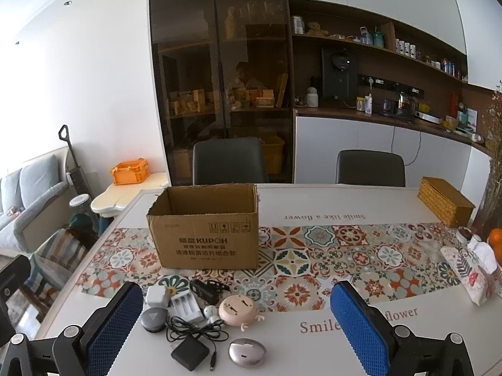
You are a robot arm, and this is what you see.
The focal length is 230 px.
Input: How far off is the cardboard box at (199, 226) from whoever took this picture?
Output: About 44.9 centimetres
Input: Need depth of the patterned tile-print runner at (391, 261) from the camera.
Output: About 48.4 centimetres
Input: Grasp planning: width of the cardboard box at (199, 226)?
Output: About 22.9 centimetres
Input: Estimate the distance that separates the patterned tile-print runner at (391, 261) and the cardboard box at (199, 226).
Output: About 48.8 centimetres
